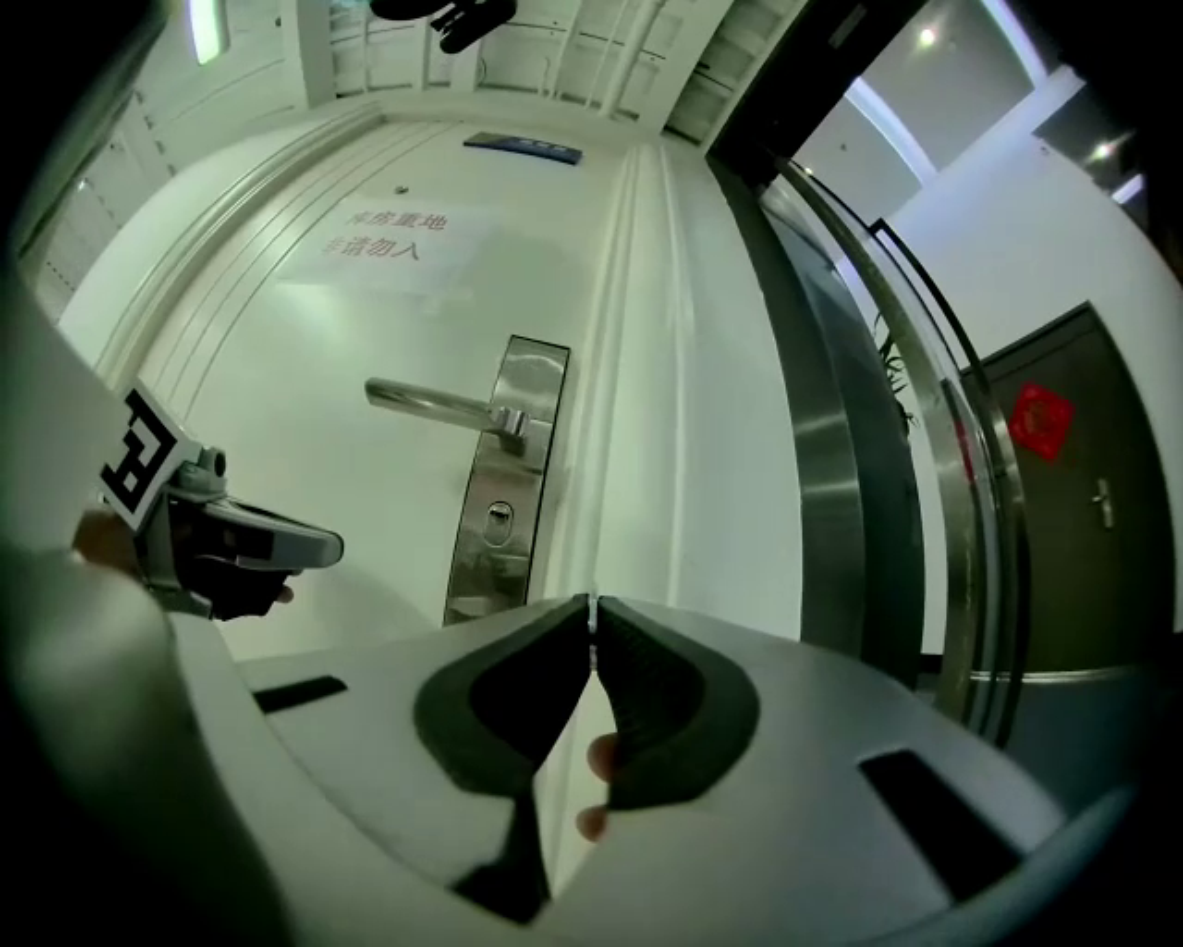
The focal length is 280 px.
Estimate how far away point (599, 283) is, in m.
0.34
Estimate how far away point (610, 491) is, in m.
0.24
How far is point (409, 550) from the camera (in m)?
0.21
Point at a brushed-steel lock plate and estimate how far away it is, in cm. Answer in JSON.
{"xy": [490, 563], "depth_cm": 22.4}
